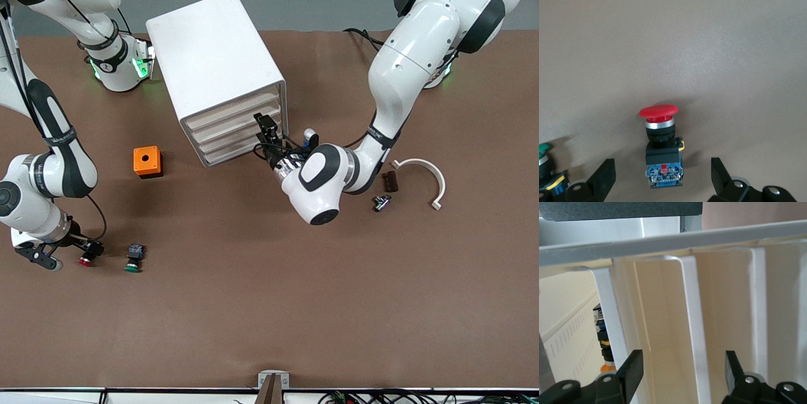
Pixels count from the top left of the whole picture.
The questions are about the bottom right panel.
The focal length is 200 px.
<question>how much to move the arm left or right and up or down so it lines up with the white drawer lip at pixel [693, 334]
Options: right by 0.008 m / up by 0.024 m | right by 0.008 m / down by 0.024 m</question>
<answer>right by 0.008 m / up by 0.024 m</answer>
<question>Determine the axial distance between the fingertips and the white drawer lip at pixel [693, 334].</question>
<answer>0.006 m.</answer>
